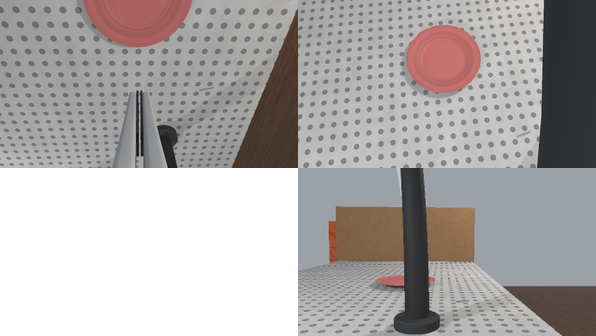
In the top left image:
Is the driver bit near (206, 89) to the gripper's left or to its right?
Right
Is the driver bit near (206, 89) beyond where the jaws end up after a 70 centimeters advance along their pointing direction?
Nope
